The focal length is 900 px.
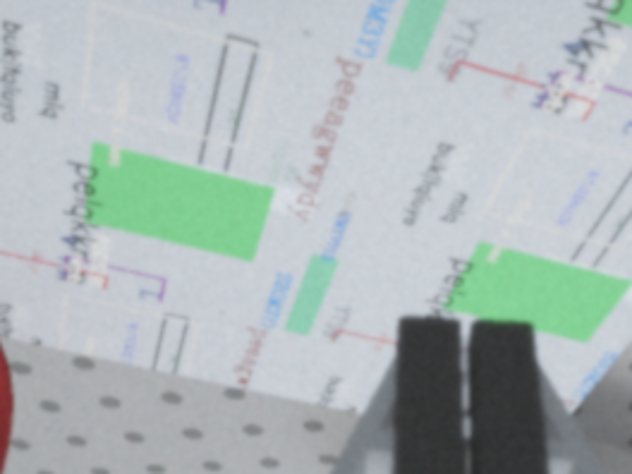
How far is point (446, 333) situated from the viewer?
9.7 centimetres

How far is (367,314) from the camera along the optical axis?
18.8 cm

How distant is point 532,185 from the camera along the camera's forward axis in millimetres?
158

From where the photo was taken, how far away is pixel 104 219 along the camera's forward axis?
17.5 cm

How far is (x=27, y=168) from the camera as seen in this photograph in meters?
0.17
